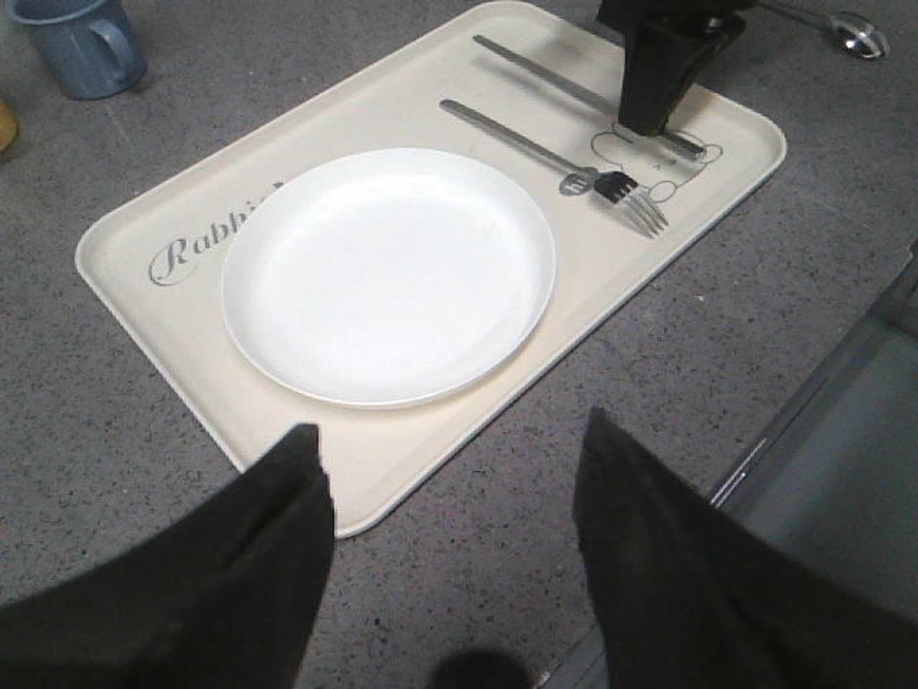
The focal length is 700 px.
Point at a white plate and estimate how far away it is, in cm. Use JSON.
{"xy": [390, 273], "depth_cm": 40.3}
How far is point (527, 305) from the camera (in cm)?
37.9
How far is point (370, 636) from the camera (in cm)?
28.8
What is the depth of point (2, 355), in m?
0.390
